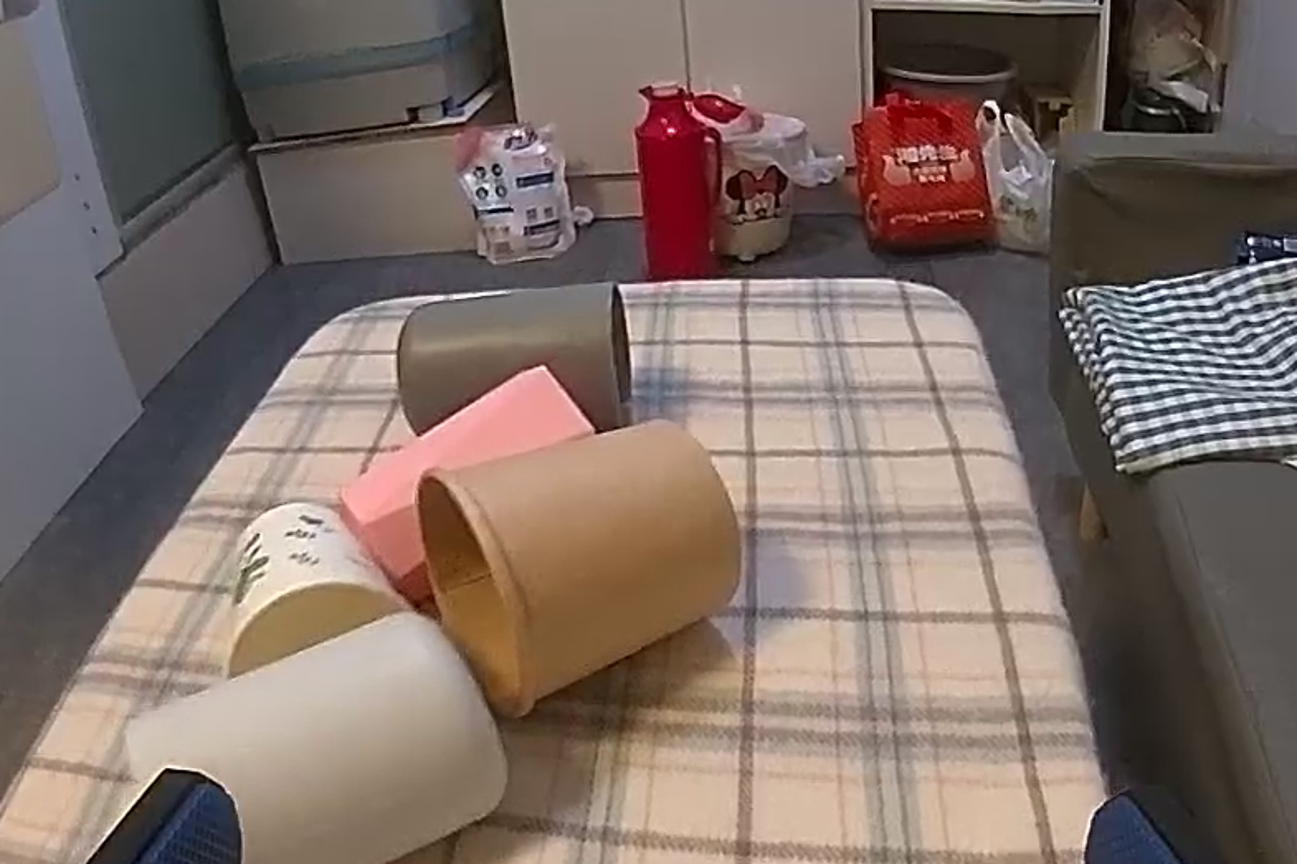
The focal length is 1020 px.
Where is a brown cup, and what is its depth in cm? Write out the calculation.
Pixel: (570, 554)
Edge pixels: (559, 445), (610, 662)
Apparent size = √((610 − 559)² + (662 − 445)²) = 223 px
Real size ≈ 7.3 cm
Depth = focal length × real size / apparent size = 1020 × 7.3 / 223 = 33.4 cm
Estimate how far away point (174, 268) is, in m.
1.75
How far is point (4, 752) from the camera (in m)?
1.01
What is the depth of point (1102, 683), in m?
0.98
